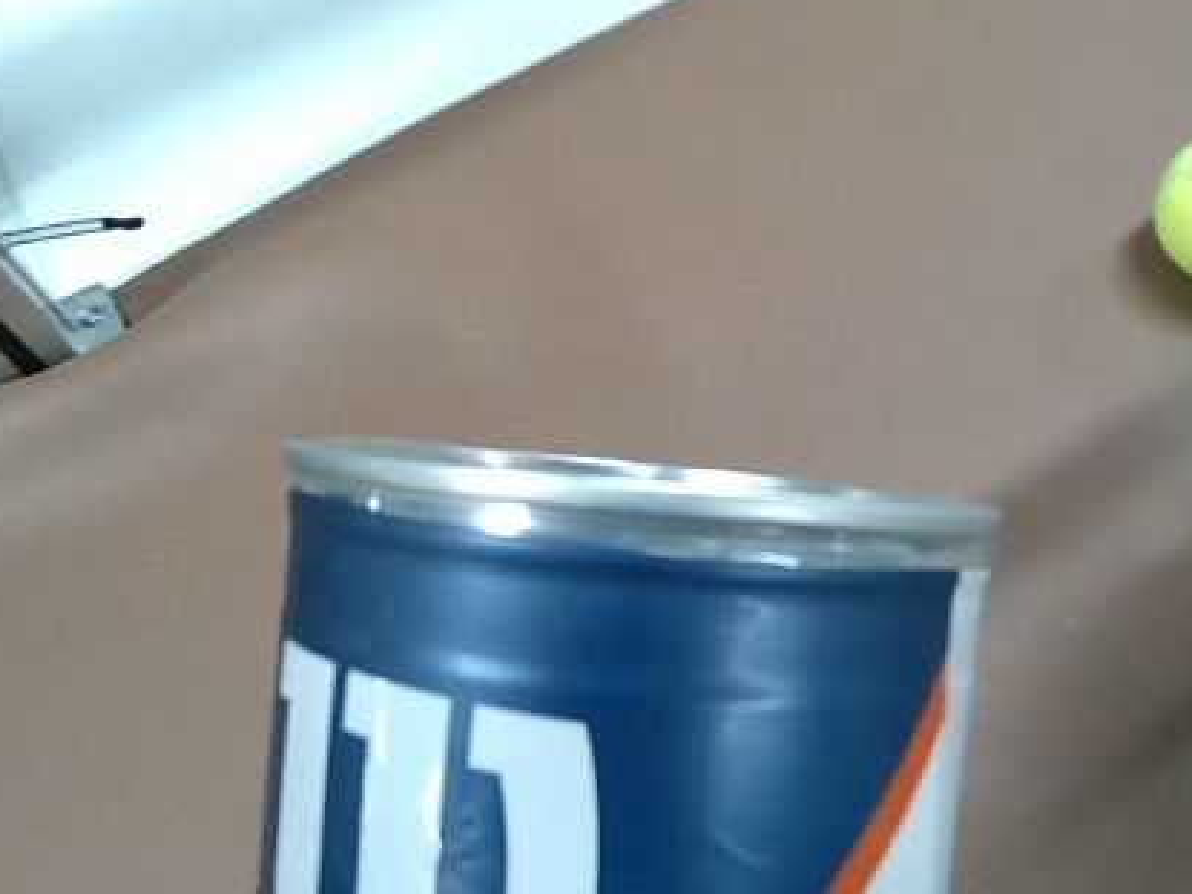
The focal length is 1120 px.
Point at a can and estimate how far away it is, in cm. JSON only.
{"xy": [621, 722], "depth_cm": 9.0}
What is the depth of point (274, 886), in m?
0.103
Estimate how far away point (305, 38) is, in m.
0.616
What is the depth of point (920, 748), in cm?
9.9
